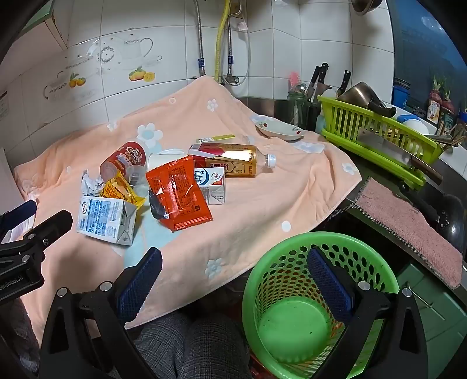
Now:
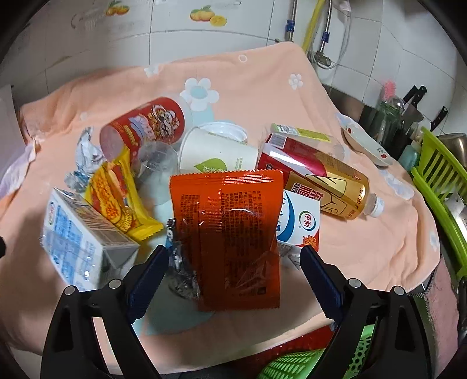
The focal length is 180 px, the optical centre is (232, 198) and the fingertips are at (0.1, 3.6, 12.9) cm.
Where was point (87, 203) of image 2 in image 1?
[106, 197]
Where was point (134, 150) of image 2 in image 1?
[122, 172]
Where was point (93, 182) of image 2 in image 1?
[104, 192]
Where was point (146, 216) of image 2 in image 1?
[138, 196]
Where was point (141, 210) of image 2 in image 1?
[135, 194]
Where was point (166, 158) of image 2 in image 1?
[141, 170]
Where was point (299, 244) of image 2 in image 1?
[211, 184]
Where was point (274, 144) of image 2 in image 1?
[194, 148]
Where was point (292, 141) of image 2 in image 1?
[205, 143]
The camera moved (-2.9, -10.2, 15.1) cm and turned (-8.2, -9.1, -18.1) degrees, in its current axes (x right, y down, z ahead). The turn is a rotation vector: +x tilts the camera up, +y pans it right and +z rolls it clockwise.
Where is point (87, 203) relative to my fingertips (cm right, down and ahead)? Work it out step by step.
Same point in image 1: (106, 197)
Lens distortion: too large to triangulate
Estimated depth: about 13.8 cm
Right of the camera: about -14.8 cm
Down from the camera: about 0.5 cm
Offset = (right, down, depth) - fingertips = (-14.8, 0.5, 13.8) - (0.1, 3.6, 12.9) = (-14.9, -3.1, 0.9) cm
Between the fingers? no
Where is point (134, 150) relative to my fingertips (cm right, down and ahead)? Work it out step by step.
Same point in image 1: (122, 172)
Lens distortion: too large to triangulate
Estimated depth: about 16.8 cm
Right of the camera: about -10.6 cm
Down from the camera: about -5.2 cm
Offset = (right, down, depth) - fingertips = (-10.6, -5.2, 16.8) - (0.1, 3.6, 12.9) = (-10.7, -8.8, 3.9) cm
Between the fingers? no
